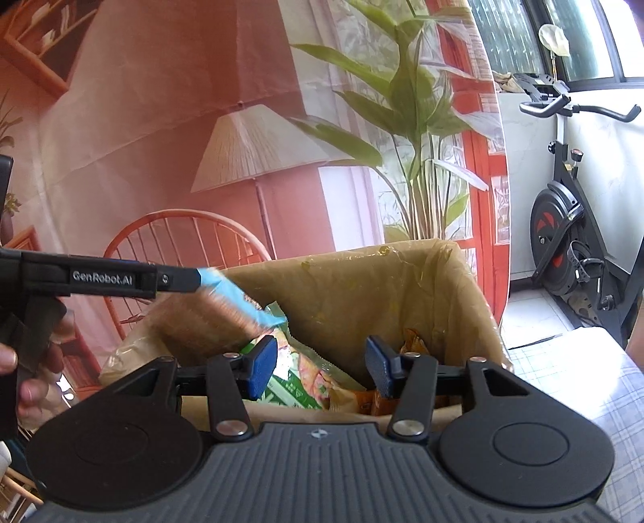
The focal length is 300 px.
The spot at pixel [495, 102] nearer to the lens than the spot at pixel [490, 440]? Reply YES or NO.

NO

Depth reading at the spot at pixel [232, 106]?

approx. 433 millimetres

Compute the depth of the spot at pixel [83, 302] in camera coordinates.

approx. 534 millimetres

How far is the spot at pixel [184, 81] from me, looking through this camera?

approx. 406 millimetres

